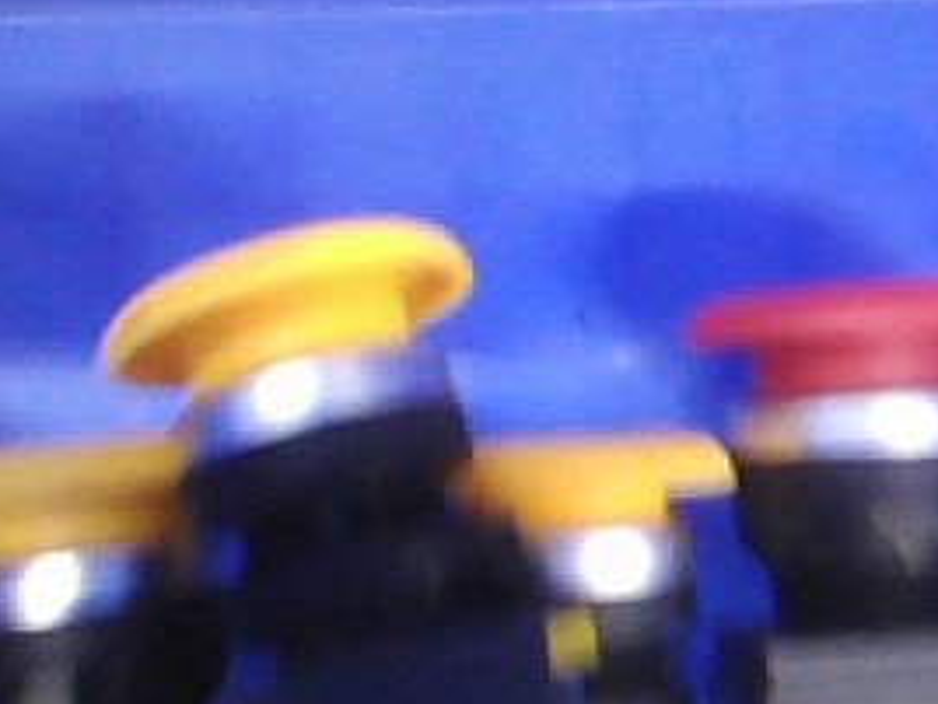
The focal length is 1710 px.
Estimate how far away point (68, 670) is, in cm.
18.2
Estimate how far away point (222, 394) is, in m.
0.166
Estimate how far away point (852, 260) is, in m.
0.216
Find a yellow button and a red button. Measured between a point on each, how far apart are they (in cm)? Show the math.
Yellow button: pixel (337, 285), depth ~ 16.4 cm
Red button: pixel (859, 334), depth ~ 18.5 cm
Difference in the image plane ~ 5.6 cm
Depth difference = 18.5 - 16.4 = 2.1 cm
Distance = sqrt(difference in the image plane**2 + depth difference**2) = sqrt(5.6**2 + 2.1**2) = 6.0 cm
